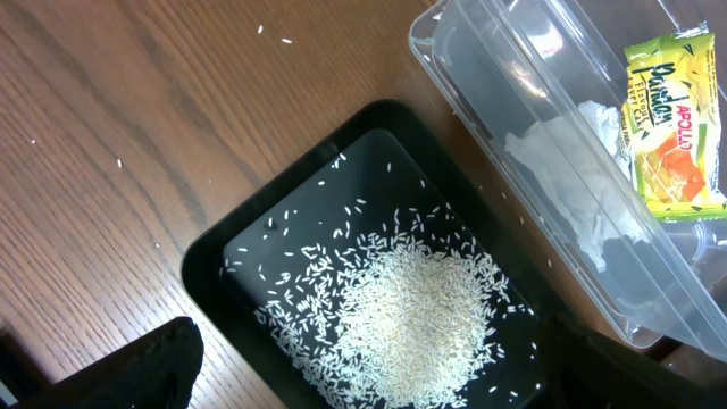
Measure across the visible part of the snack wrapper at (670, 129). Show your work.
Real size ≈ 13.1 cm
Opposite edges: (663, 36), (677, 220)
Apparent size = √((677 - 663)² + (220 - 36)²) = 185 px
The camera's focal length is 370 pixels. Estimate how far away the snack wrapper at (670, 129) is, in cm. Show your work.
Distance = focal length × real size / apparent size = 370 × 13.1 / 185 = 26.2 cm
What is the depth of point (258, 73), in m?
0.28
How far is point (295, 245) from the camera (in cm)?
27.4
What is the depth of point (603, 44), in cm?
32.1
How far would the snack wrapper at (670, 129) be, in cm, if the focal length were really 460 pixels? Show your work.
Distance = focal length × real size / apparent size = 460 × 13.1 / 185 = 32.6 cm
